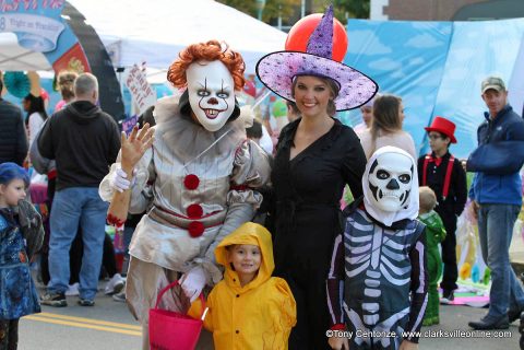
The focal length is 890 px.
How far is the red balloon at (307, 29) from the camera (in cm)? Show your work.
Endpoints: (288, 31), (348, 45)
Real size ≈ 31.9 cm
Size in the image = √((348 − 288)² + (45 − 31)²) = 62 px
Distance = focal length × real size ÷ size in the image = 890 × 31.9 ÷ 62 = 457.9 cm
